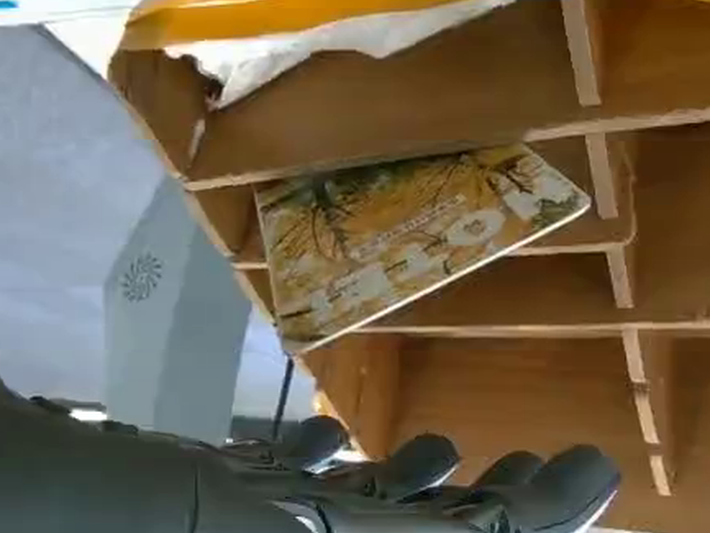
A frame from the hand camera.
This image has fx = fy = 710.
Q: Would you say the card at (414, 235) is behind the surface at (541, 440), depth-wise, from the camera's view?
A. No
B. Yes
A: A.
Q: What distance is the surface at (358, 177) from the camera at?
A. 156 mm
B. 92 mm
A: A.
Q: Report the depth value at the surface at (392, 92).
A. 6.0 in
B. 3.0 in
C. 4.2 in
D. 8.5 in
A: A.
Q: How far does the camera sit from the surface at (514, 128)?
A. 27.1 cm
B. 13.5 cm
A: B.
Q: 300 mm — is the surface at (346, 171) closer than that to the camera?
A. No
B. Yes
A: B.
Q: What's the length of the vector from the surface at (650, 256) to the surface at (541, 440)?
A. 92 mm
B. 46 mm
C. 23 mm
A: A.
